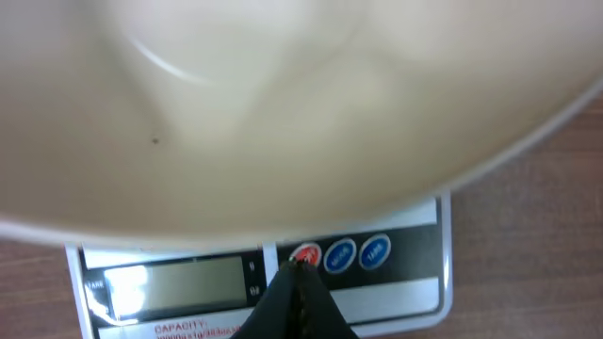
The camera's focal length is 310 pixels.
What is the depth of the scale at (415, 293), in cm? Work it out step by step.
Actual span ≈ 15.1 cm
Edges: (77, 310), (450, 259)
Span in the image = √((450 - 77)² + (310 - 259)²) = 376 px
Depth = focal length × actual span / span in the image = 310 × 15.1 / 376 = 12.4 cm
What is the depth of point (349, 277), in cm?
12.5
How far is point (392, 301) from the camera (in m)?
0.128
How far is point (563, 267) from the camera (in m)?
0.154
